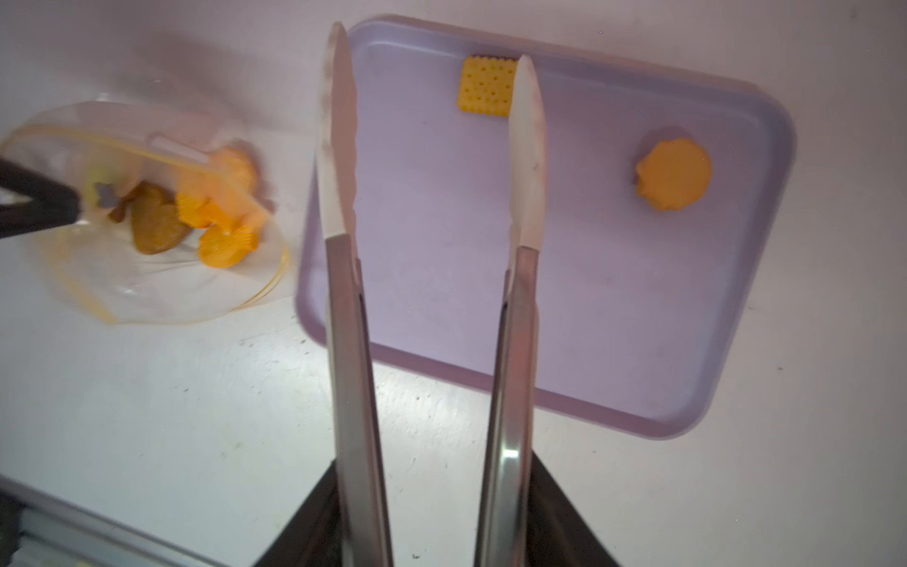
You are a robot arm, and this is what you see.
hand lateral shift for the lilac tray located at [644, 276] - right by 146 millimetres
